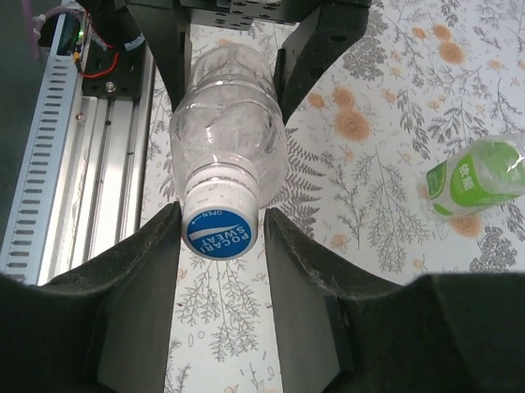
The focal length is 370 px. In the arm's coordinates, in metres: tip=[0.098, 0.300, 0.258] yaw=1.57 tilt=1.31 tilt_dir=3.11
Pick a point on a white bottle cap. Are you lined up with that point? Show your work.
White bottle cap: at (217, 229)
Where the gripper would land if it went straight down: (222, 214)
Offset right in the image: about -0.003 m
Offset up in the image: about -0.008 m
Image right, in the arm's axes = (cos(yaw), sin(yaw)) = (cos(1.57), sin(1.57)) = (0.001, 1.000)
Image up, in the arm's axes = (-sin(yaw), cos(yaw)) = (-1.000, 0.001)
Move = offset right * image right + offset up * image up = -0.003 * (0.001, 1.000) + (-0.008) * (-1.000, 0.001) = (0.008, -0.003) m
Goal = tip + move = (0.098, 0.300) + (0.008, -0.003) = (0.106, 0.297) m
Distance to move = sqrt(0.008^2 + (-0.003)^2) = 0.009 m
Lined up (within 0.02 m)? 0.009 < 0.02, so yes
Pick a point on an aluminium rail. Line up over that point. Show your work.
Aluminium rail: at (98, 177)
Where the gripper would land if it went straight down: (222, 214)
Offset right in the image: about -0.112 m
Offset up in the image: about 0.118 m
Image right, in the arm's axes = (cos(yaw), sin(yaw)) = (cos(1.57), sin(1.57)) = (0.001, 1.000)
Image up, in the arm's axes = (-sin(yaw), cos(yaw)) = (-1.000, 0.001)
Move = offset right * image right + offset up * image up = -0.112 * (0.001, 1.000) + 0.118 * (-1.000, 0.001) = (-0.118, -0.112) m
Goal = tip + move = (0.098, 0.300) + (-0.118, -0.112) = (-0.020, 0.188) m
Distance to move = sqrt((-0.118)^2 + (-0.112)^2) = 0.163 m
Lined up already (within 0.02 m)? 0.163 >= 0.02, so no
